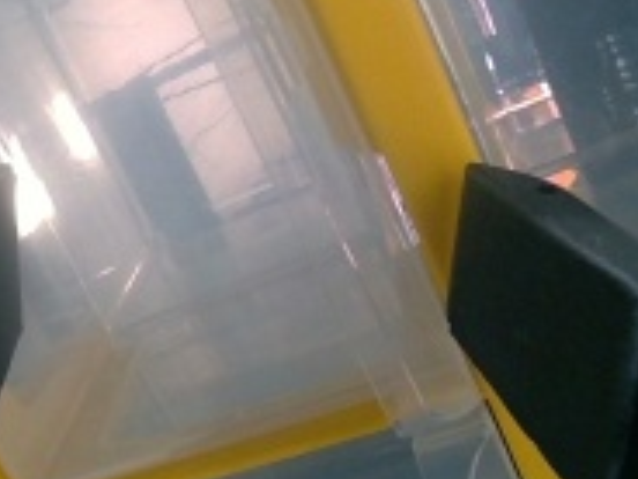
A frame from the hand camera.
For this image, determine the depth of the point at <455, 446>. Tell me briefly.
It's roughly 12.3 centimeters from the lens.
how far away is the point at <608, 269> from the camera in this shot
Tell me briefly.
Estimated at 7.4 centimeters.
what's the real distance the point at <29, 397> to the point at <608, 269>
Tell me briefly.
I get 9.8 centimeters.
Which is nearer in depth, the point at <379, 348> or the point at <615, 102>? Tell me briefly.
Pretty sure it's the point at <379, 348>.
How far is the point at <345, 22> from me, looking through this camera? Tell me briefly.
It's 10.1 centimeters away.
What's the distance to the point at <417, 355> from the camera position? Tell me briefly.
12.0 centimeters.
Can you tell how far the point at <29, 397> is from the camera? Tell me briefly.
Roughly 13.0 centimeters from the viewpoint.
